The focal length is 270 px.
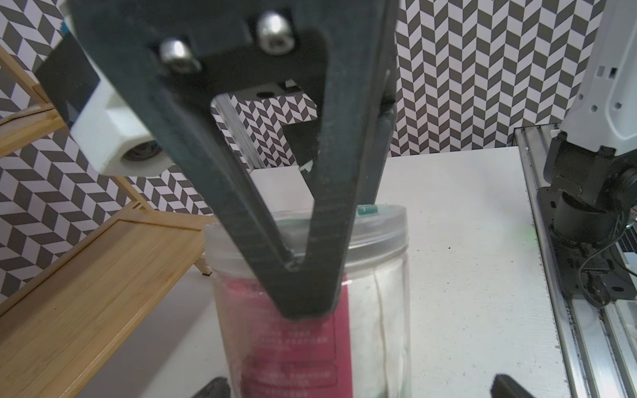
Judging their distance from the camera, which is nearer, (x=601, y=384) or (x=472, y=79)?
(x=601, y=384)

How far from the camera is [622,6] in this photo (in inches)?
7.82

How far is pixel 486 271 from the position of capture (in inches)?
13.25

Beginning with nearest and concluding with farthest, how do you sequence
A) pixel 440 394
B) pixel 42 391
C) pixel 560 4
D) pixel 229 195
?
pixel 229 195, pixel 42 391, pixel 440 394, pixel 560 4

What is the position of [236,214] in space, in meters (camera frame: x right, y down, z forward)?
(-0.021, 0.004, 0.072)

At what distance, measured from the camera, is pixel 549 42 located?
0.485 meters

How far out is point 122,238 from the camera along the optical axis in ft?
1.189

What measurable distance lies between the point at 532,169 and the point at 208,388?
22.08 inches

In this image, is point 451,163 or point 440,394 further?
point 451,163

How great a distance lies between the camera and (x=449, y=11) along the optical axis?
1.661 feet

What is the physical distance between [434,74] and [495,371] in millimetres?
524

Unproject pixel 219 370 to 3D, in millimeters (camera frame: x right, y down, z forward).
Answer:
(-136, 225, 361)

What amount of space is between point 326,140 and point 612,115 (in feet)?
1.010

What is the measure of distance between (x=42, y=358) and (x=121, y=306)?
2.58 inches

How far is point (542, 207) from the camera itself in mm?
379

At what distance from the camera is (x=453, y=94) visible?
0.572 m

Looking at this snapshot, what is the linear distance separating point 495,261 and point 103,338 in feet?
1.457

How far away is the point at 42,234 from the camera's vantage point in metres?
0.476

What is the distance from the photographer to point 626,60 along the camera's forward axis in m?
0.202

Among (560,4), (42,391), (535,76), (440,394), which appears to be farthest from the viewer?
(535,76)

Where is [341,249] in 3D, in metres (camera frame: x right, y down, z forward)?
(0.007, 0.013, 0.070)

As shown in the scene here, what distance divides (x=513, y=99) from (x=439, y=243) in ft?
1.209

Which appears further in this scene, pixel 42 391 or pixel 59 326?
pixel 59 326
